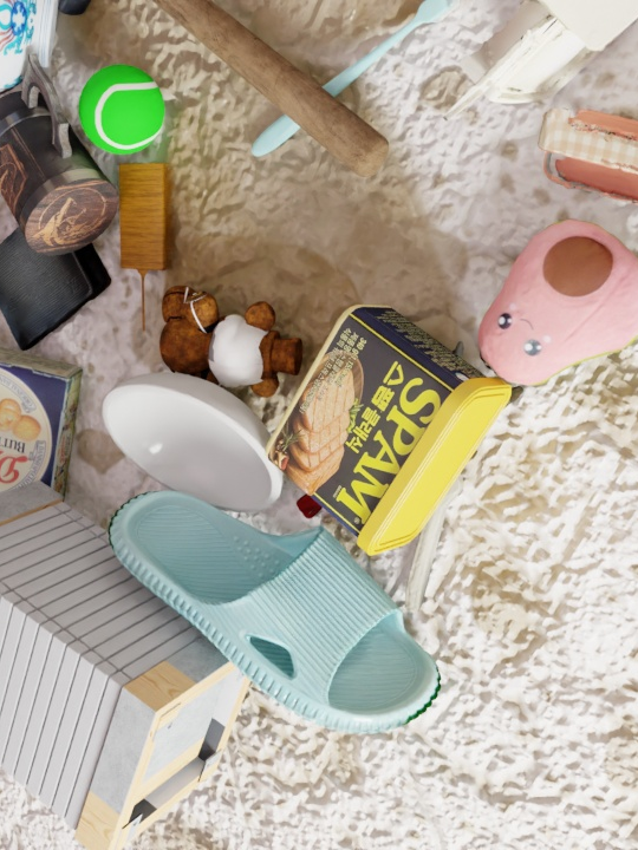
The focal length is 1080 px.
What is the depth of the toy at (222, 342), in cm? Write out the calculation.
Edge pixels: (162, 329), (303, 357)
Real span across the line of sight ≈ 10.7 cm
Span in pixels = √((303 − 162)² + (357 − 329)²) = 144 px
Distance from the camera = focal length × real span ÷ span in pixels = 1080 × 10.7 ÷ 144 = 80.2 cm
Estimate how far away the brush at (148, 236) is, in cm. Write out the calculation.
Edge pixels: (144, 163), (144, 331)
Real span across the line of sight ≈ 13.3 cm
Span in pixels = 331 − 163 = 168 px
Distance from the camera = focal length × real span ÷ span in pixels = 1080 × 13.3 ÷ 168 = 85.5 cm
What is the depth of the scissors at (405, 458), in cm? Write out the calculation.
Edge pixels: (353, 308), (415, 609)
Real span across the line of sight ≈ 21.8 cm
Span in pixels = √((415 − 353)² + (609 − 308)²) = 307 px
Distance from the camera = focal length × real span ÷ span in pixels = 1080 × 21.8 ÷ 307 = 76.7 cm
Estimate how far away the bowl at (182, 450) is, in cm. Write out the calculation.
Edge pixels: (102, 404), (284, 476)
Real span across the line of sight ≈ 14.8 cm
Span in pixels = √((284 − 102)² + (476 − 404)²) = 196 px
Distance from the camera = focal length × real span ÷ span in pixels = 1080 × 14.8 ÷ 196 = 81.6 cm
